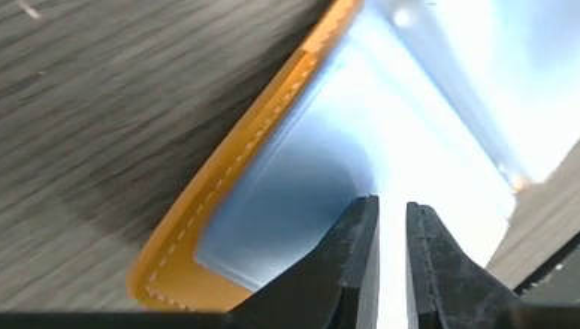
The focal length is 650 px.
Query: Guess how far pixel (281, 208) is from the lens.
A) 6.8 cm B) 14.1 cm
Result: B
Query: Which is nearer to us in this shot, pixel (356, 41) or pixel (286, 277)?
A) pixel (286, 277) B) pixel (356, 41)
Result: A
Query: Would you say pixel (338, 93) or pixel (541, 237) is farther from the camera?
A) pixel (338, 93) B) pixel (541, 237)
Result: B
Query: Work out how far pixel (253, 121) is from the camera's viewpoint.
A) 13.1 cm B) 28.3 cm
Result: A
Query: How much is the distance from pixel (495, 231) to pixel (541, 237)?
A) 12.1 cm B) 2.9 cm C) 5.9 cm
Result: C
Query: What's the distance to pixel (495, 231) from the camera position?
A) 12.7 cm B) 18.9 cm C) 28.0 cm
Result: B
Query: Work out how far pixel (338, 93) is from pixel (281, 208).
A) 4.3 cm B) 2.7 cm
Result: B
